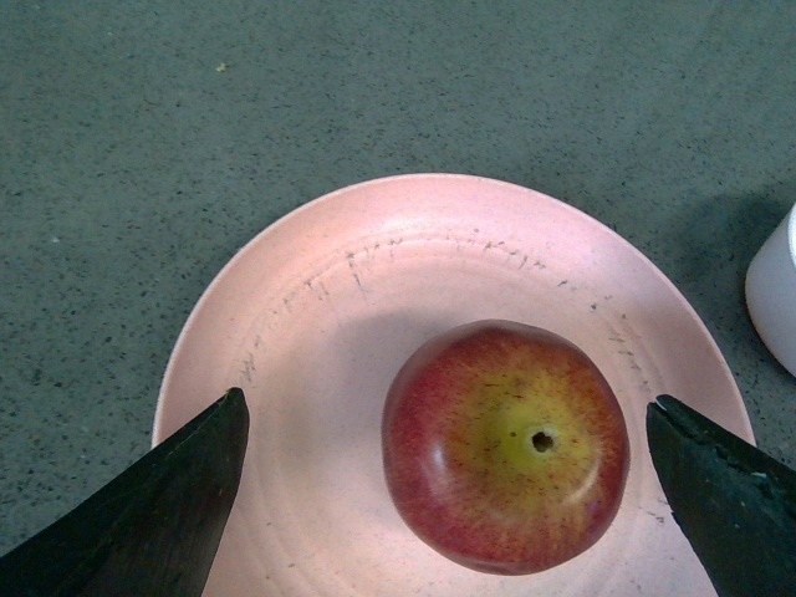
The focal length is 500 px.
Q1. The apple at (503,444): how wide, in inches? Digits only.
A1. 3

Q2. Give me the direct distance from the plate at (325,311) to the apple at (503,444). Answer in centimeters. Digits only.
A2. 11

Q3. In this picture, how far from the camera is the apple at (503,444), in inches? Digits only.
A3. 5

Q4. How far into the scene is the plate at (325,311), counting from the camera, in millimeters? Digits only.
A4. 223

